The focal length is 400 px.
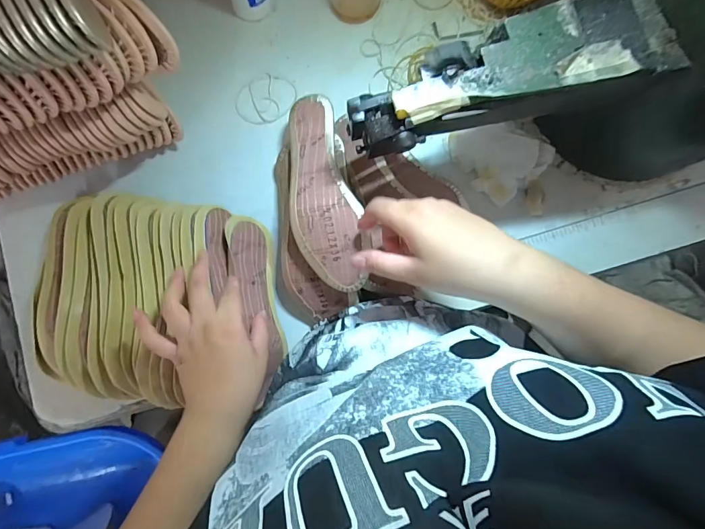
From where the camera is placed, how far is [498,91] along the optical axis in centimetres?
32.0

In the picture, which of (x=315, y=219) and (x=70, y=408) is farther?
(x=70, y=408)

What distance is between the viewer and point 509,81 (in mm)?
320

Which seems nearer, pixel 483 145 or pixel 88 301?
pixel 88 301

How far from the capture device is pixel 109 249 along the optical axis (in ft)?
1.383

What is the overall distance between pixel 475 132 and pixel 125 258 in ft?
1.421

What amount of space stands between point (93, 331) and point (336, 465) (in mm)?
336

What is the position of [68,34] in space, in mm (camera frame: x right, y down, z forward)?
(-205, -166, 263)

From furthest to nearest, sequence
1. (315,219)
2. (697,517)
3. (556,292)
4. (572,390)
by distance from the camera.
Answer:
(315,219)
(556,292)
(572,390)
(697,517)

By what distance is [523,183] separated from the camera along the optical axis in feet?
1.652

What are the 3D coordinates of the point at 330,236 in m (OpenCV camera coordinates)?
(-0.025, -0.030, 0.413)

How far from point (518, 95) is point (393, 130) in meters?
0.101

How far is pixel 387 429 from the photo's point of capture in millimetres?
221

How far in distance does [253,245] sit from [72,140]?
0.215 meters

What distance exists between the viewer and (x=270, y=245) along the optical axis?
0.490 metres

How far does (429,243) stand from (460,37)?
1.120 feet

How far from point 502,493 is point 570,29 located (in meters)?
0.335

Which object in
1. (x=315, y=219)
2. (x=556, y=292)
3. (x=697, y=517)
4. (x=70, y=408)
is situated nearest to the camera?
(x=697, y=517)

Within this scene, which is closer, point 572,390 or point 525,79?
point 572,390

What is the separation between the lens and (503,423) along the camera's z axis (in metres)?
0.206

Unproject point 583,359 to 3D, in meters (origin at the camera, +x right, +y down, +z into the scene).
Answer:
(0.183, 0.075, 0.341)

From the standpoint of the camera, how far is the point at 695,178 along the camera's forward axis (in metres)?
0.513

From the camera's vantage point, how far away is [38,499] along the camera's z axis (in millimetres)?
615
